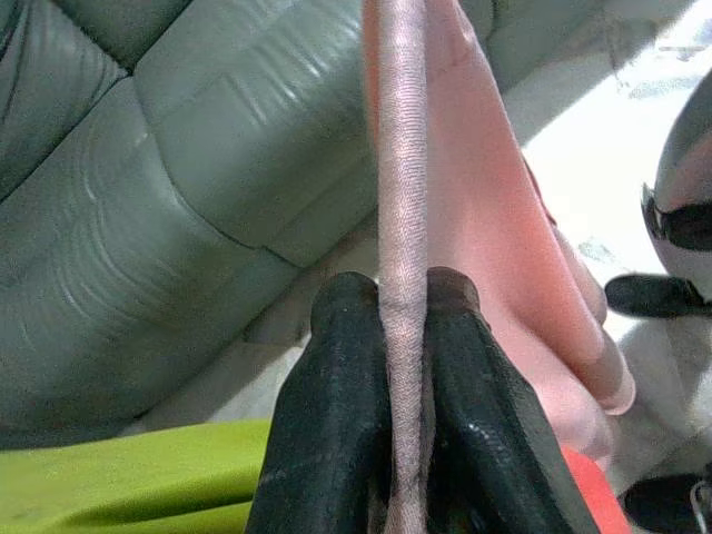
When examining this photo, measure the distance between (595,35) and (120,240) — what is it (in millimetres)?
958

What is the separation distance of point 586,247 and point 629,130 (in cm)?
23.7

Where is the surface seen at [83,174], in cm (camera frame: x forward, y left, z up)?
(80.2, 49.1, 16.5)

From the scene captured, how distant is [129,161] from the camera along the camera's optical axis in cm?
73.9

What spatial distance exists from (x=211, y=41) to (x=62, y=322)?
521mm

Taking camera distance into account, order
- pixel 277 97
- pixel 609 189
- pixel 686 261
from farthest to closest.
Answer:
pixel 609 189 > pixel 277 97 > pixel 686 261

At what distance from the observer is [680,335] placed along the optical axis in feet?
2.14

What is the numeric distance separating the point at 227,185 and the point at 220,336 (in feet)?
1.22

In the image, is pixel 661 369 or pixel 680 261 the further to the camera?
pixel 661 369

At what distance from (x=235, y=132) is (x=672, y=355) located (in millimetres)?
709

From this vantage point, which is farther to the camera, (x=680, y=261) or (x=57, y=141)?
(x=57, y=141)

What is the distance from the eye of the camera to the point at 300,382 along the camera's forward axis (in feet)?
0.21

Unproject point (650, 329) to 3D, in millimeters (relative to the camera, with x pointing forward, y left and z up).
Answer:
(671, -441, -96)

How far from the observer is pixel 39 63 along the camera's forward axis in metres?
0.88

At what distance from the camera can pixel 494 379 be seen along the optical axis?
61 mm

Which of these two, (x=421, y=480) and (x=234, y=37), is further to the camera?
(x=234, y=37)

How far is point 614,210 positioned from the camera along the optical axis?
2.484 feet

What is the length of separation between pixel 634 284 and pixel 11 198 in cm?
115.5

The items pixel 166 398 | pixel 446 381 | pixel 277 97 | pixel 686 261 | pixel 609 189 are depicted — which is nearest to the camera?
pixel 446 381

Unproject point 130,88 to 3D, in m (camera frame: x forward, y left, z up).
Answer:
(0.889, 0.452, 0.353)

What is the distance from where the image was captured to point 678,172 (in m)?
0.37

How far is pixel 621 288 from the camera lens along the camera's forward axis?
27.26 inches

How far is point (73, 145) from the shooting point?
0.88 metres
